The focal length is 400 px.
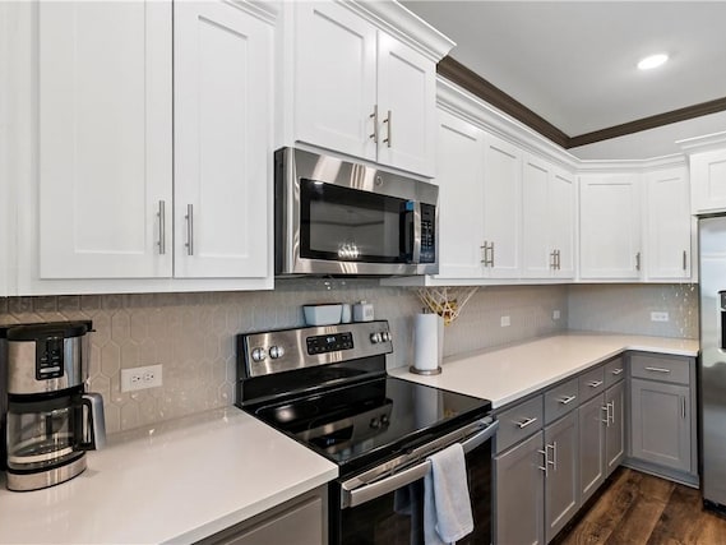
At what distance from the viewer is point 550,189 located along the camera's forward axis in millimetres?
2863

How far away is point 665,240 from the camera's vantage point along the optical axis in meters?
3.02

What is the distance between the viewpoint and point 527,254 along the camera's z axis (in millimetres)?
2605

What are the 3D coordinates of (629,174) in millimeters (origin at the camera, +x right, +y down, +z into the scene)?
(2169, -798, 3172)

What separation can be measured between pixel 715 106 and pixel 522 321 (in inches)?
83.1

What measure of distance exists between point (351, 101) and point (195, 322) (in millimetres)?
1012

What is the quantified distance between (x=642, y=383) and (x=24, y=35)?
142 inches

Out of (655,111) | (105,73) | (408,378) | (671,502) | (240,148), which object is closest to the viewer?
(105,73)

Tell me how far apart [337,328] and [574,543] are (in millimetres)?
1781

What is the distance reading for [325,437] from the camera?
4.29 feet

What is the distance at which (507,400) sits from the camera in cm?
169

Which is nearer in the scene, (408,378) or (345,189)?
(345,189)

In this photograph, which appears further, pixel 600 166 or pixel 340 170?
pixel 600 166

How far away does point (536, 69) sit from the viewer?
251cm

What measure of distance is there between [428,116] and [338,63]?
51 cm

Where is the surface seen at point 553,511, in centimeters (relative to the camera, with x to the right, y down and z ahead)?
(96, 120, 198)

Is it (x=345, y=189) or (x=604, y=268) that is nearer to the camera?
(x=345, y=189)

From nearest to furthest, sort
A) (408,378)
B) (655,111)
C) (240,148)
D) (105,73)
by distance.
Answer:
(105,73), (240,148), (408,378), (655,111)

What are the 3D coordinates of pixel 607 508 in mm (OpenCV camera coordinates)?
(1538, 1481, 2453)

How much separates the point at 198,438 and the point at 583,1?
250 cm

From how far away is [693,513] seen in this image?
2.38 m

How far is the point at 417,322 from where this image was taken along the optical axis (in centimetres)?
208

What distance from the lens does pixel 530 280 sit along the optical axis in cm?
265
